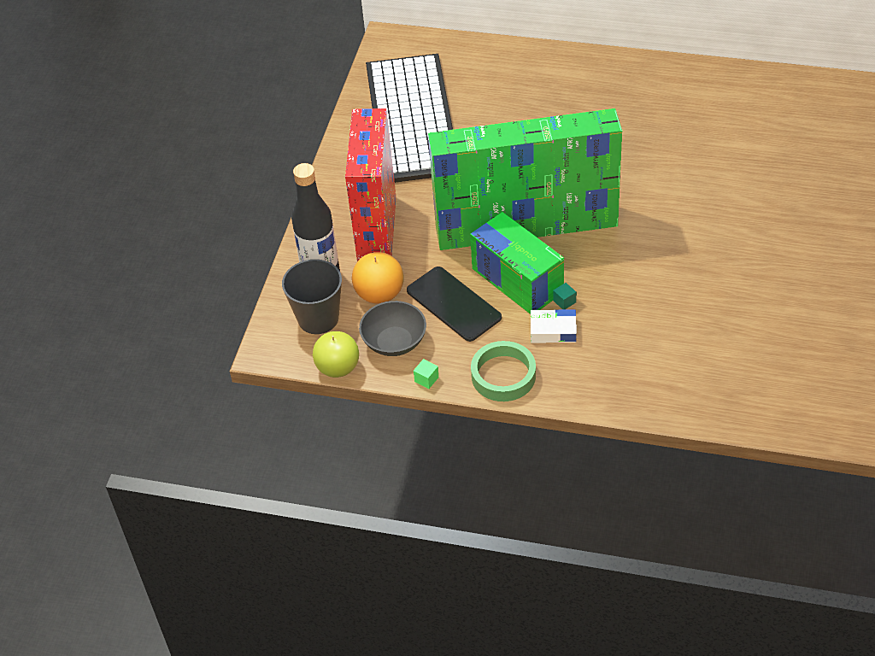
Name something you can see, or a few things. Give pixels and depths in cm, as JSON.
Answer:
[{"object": "box", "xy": [516, 262], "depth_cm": 231.3}]

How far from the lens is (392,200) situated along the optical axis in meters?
2.47

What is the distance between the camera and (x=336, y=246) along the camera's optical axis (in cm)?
237.4

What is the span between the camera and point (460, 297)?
7.778 ft

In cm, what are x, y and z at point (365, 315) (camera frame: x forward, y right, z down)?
(232.1, -10.8, -1.9)

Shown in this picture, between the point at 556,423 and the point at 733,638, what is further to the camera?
the point at 556,423

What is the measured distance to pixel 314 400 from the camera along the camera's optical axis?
10.383 feet

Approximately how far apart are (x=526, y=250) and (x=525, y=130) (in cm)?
18.0

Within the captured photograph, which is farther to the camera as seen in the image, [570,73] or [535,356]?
[570,73]

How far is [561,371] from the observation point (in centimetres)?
227.6

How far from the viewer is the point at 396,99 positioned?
8.733ft

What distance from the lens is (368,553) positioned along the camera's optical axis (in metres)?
1.91

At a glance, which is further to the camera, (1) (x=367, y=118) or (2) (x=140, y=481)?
(1) (x=367, y=118)

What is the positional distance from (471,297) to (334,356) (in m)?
0.25

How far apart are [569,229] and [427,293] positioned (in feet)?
0.84

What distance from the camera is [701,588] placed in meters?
1.80

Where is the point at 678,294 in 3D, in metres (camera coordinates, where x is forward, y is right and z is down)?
(2.361, 0.367, -0.051)

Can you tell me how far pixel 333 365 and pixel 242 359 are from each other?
0.531ft
